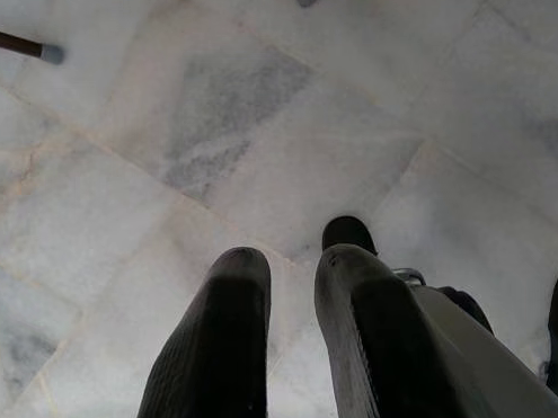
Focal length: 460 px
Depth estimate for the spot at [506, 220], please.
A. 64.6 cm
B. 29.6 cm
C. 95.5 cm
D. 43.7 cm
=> A. 64.6 cm
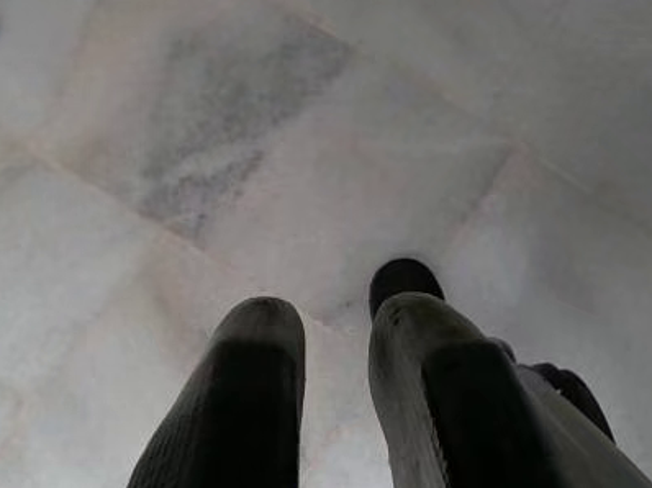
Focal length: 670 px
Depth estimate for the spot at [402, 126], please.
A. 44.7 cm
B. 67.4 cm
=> B. 67.4 cm
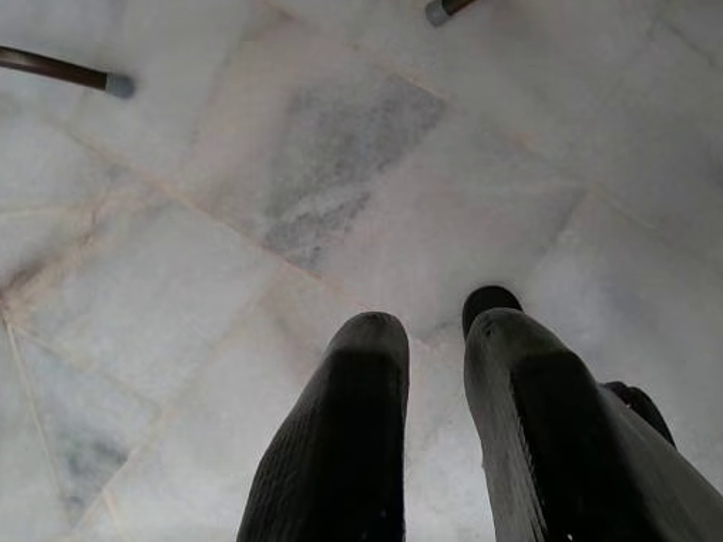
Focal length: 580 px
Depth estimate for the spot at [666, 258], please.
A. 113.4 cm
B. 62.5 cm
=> B. 62.5 cm
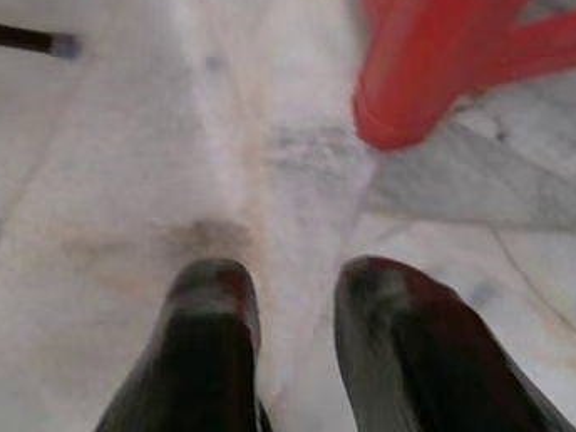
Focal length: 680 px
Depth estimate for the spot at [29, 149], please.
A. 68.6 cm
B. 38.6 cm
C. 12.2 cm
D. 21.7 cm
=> A. 68.6 cm
